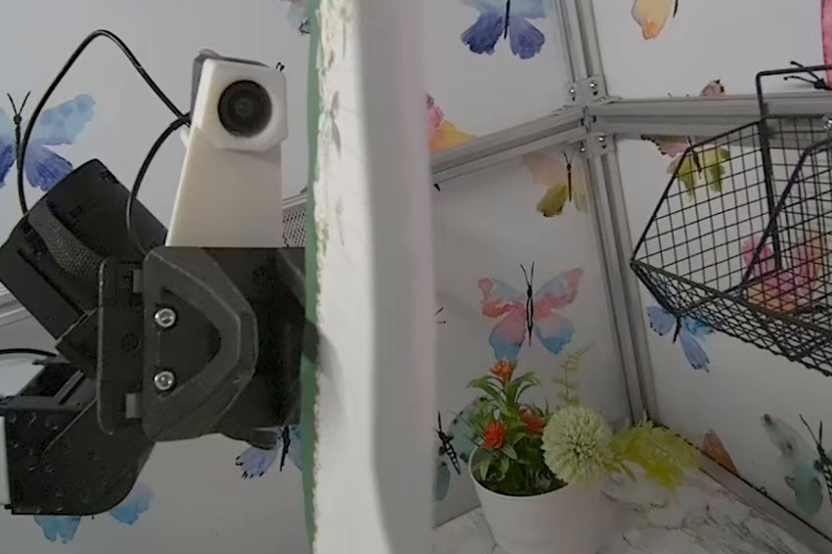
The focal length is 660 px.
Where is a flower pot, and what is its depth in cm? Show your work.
Pixel: (547, 529)
Endpoints: (494, 536), (600, 536)
Size in pixels = 600 - 494 = 106 px
Physical size: about 10.1 cm
Depth = focal length * physical size / size in pixels = 660 * 10.1 / 106 = 62.9 cm
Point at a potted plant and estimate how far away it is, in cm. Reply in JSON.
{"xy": [547, 451], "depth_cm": 59.6}
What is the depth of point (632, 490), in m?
0.741
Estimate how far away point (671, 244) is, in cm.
72.0
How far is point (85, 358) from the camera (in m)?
0.306
